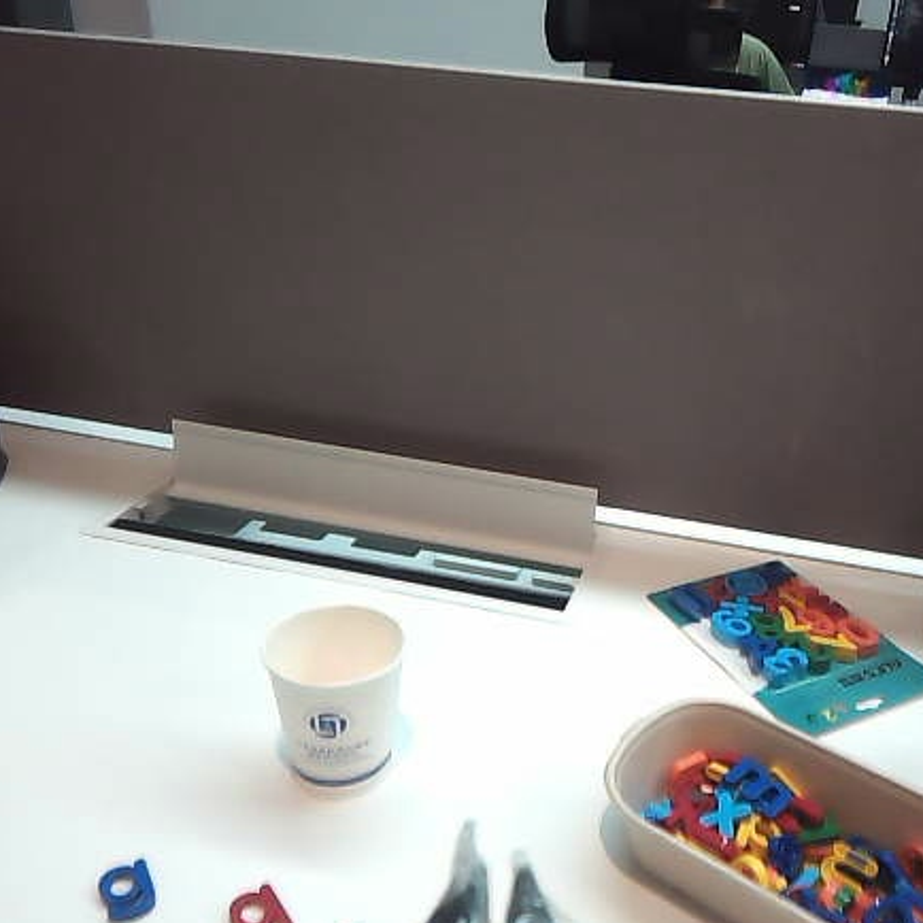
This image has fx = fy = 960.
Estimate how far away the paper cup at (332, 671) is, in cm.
51.2
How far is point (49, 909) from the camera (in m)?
0.452
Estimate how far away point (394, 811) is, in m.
0.518
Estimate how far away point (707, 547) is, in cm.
79.1
